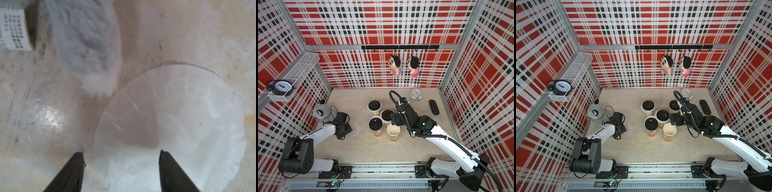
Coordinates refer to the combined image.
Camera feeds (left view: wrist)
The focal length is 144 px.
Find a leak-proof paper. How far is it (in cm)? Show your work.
Pixel: (170, 115)
Edges: (95, 135), (244, 135)
Size in pixels = 244 - 95 = 149 px
Physical size ≈ 11.6 cm
Distance = focal length * physical size / size in pixels = 144 * 11.6 / 149 = 11.2 cm
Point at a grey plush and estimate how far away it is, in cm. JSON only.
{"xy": [81, 29], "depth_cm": 5.4}
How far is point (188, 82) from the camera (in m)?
0.101
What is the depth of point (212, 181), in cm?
11.7
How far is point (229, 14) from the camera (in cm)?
9.9
